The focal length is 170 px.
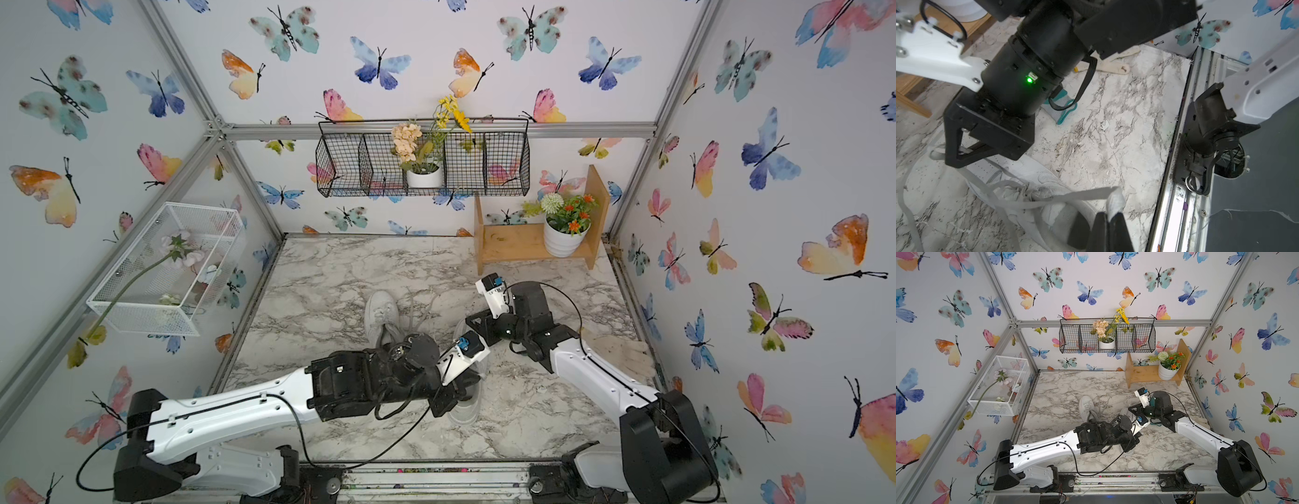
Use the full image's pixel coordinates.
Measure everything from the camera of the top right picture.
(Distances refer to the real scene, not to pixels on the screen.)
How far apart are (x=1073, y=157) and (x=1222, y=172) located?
1.032 ft

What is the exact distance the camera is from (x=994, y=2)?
0.104 meters

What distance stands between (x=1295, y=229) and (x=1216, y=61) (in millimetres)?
408

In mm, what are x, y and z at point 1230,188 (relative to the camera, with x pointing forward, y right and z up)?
(341, 272, -120)

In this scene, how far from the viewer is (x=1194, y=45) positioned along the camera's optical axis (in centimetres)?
52.3

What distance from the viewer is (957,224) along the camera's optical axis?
324mm

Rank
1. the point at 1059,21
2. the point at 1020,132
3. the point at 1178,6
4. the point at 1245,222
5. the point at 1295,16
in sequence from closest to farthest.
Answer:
the point at 1178,6
the point at 1059,21
the point at 1020,132
the point at 1245,222
the point at 1295,16

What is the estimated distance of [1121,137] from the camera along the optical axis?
0.394m

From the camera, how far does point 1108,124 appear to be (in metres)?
0.407

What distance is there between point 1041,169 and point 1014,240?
11.6 cm

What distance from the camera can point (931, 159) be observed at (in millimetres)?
372

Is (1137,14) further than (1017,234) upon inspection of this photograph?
No

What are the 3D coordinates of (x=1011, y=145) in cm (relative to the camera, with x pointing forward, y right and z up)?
(16.7, -8.0, -1.7)

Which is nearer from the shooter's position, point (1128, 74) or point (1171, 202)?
point (1171, 202)

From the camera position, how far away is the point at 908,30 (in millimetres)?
131

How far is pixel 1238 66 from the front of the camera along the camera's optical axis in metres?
0.482

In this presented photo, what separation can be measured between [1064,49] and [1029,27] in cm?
2.8
